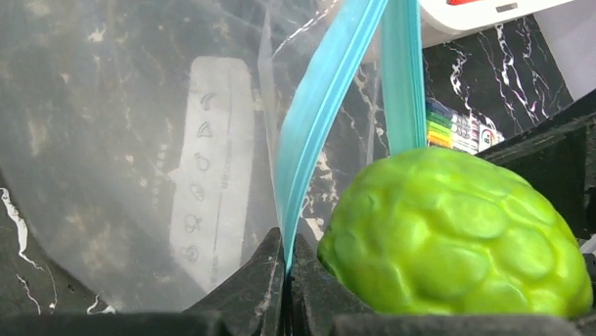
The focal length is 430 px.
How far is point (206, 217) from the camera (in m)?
0.364
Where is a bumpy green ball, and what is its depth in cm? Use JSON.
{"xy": [448, 240], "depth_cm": 10.0}
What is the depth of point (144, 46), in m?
0.371
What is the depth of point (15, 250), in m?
0.297
